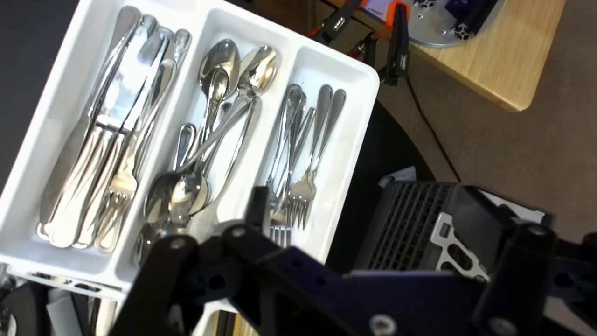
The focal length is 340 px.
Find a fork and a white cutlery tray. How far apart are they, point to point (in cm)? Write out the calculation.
Fork: pixel (303, 190), depth: about 38.2 cm
White cutlery tray: pixel (314, 66), depth: about 37.8 cm
Difference in the image plane: about 13.8 cm
Depth difference = 38.2 - 37.8 = 0.4 cm
Distance = sqrt(difference in the image plane^2 + depth difference^2) = sqrt(13.8^2 + 0.4^2) = 13.8 cm
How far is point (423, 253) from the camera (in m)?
0.308
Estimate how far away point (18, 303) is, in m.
0.285
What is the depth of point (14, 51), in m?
0.319
